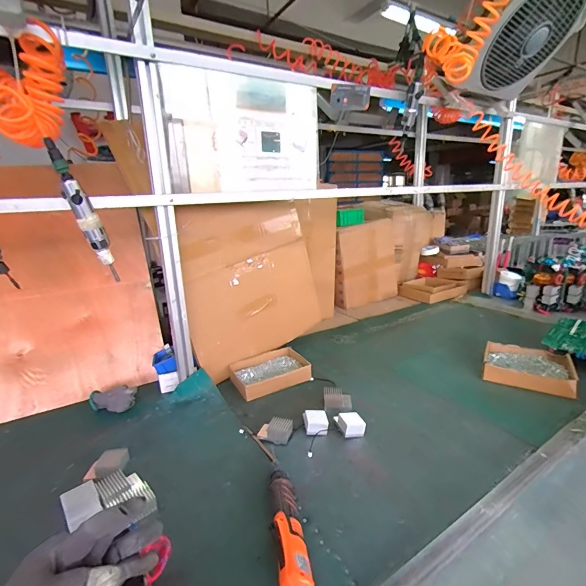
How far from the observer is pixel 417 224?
192.1 centimetres

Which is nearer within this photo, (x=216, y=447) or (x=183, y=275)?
(x=216, y=447)

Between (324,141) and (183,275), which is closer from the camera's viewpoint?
(183,275)

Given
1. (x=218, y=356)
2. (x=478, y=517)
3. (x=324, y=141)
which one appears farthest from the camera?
(x=324, y=141)

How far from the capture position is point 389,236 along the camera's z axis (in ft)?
5.89

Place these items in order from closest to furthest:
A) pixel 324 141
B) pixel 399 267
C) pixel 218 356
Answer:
pixel 218 356 < pixel 399 267 < pixel 324 141

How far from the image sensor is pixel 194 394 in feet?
3.06

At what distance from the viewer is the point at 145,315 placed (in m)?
1.09

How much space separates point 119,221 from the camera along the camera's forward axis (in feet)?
3.42

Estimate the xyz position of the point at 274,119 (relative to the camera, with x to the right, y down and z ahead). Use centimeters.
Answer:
(-5.0, -47.2, 92.3)

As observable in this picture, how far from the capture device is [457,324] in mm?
1377

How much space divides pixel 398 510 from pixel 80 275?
1.05 meters

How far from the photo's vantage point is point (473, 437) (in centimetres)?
74.5

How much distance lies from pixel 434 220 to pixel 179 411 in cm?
196.8

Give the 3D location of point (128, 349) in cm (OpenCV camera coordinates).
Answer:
(-51.5, 17.8, 106.5)

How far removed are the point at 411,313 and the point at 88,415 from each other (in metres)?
1.25

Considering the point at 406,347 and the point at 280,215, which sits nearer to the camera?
the point at 280,215

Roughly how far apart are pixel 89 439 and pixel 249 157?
31.54 inches

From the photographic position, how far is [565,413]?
83.5 centimetres

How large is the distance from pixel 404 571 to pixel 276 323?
2.381 feet

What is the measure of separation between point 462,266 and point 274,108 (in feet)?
4.65

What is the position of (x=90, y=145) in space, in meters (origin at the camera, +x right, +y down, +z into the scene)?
(-0.782, -0.572, 1.317)

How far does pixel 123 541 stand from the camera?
0.33m
